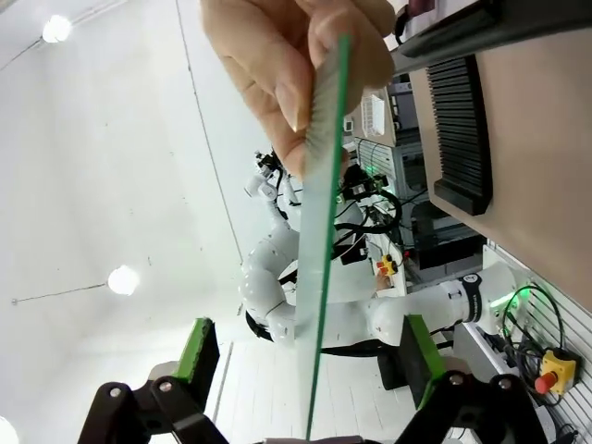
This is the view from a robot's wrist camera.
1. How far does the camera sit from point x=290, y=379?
Its depth is about 3.54 m.
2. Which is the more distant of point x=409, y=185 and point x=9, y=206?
Point x=9, y=206 is farther.
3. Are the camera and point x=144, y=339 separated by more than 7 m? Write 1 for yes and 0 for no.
0
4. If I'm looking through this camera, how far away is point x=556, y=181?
0.36 m.
